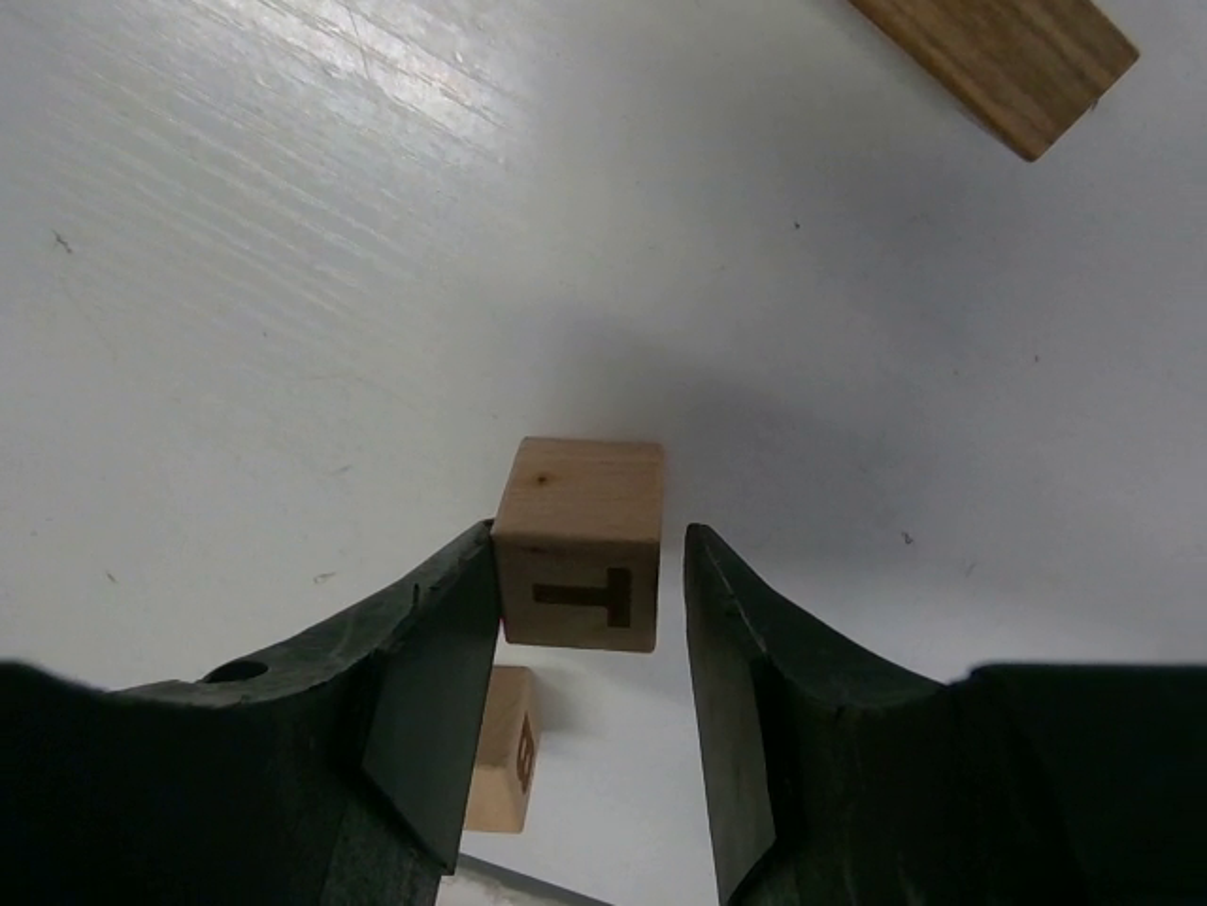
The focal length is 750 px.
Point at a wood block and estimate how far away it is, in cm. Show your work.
Pixel: (579, 510)
Edge pixels: (571, 646), (581, 442)
Apparent size = sqrt((581 - 571)^2 + (646 - 442)^2) = 204 px
Physical size ≈ 4.0 cm
Distance from the camera = focal length * physical size / apparent size = 750 * 4.0 / 204 = 14.7 cm
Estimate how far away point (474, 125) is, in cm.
11.8
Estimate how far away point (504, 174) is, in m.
0.122
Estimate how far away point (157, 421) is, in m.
0.158
